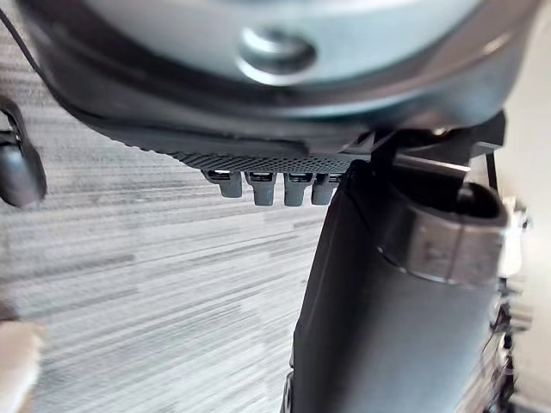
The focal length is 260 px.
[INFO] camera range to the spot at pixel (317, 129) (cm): 6.2
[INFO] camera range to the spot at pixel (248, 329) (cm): 81.8
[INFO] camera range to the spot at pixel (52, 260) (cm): 52.1
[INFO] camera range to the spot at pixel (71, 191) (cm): 52.6
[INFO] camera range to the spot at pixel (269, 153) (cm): 7.5
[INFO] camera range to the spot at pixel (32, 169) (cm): 46.0
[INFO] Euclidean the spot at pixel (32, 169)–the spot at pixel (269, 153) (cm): 60.2
